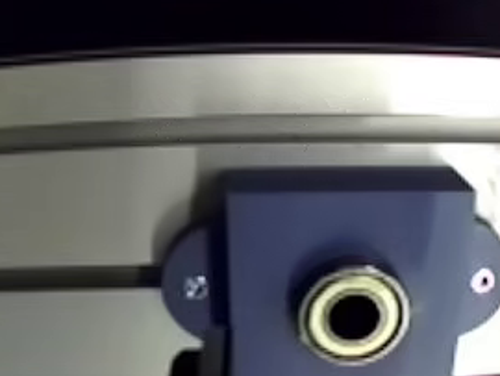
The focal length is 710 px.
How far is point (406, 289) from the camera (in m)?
0.219
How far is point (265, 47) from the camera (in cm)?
21.3
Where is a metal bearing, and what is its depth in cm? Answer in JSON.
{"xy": [354, 302], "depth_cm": 21.8}
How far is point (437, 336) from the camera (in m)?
0.227
